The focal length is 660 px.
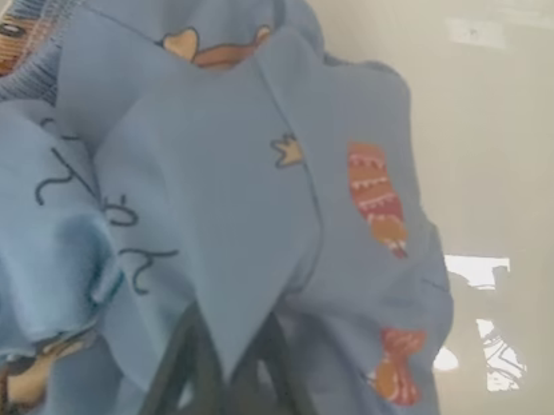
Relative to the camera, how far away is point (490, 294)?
19.0 centimetres

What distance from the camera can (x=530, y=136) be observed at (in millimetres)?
183

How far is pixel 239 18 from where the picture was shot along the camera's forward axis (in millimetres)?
130

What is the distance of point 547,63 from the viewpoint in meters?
0.18

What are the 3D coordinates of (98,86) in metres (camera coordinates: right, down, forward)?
(-0.036, -0.024, 0.129)

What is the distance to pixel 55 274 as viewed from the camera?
0.12 meters

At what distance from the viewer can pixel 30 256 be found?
0.12 metres

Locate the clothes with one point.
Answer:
(196, 163)

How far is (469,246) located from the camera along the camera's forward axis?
0.19m

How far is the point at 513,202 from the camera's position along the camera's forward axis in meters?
0.19
